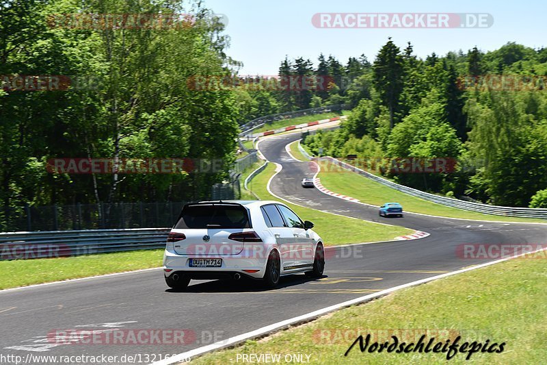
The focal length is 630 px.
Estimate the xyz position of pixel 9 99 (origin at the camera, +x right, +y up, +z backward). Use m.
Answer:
(-11.73, 3.68, -28.27)

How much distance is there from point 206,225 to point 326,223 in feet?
118

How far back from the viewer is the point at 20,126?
30.3m

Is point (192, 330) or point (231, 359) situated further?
point (192, 330)

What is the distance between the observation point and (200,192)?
43312mm

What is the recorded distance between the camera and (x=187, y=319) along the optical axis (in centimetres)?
869

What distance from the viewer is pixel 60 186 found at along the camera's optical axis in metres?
35.2

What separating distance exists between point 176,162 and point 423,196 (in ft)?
129

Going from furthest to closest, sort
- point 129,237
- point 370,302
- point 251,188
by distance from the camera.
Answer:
point 251,188 → point 129,237 → point 370,302

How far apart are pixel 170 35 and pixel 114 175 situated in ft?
27.8

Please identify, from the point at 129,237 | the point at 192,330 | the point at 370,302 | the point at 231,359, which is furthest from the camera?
the point at 129,237

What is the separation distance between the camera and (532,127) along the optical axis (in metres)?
78.5

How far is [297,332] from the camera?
762 cm

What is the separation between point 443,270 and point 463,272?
5.33 ft

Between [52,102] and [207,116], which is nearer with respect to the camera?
[52,102]

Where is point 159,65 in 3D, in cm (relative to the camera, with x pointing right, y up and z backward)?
(-636, 654, -3550)

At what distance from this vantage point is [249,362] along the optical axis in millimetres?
6062

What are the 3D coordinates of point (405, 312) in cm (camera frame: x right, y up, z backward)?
(185, -183, -892)

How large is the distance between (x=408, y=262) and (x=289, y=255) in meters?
6.96

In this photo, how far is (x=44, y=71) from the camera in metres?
28.8

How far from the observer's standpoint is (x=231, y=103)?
41625mm

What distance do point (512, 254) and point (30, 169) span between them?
20.8 meters

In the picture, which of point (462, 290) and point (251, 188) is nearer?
point (462, 290)
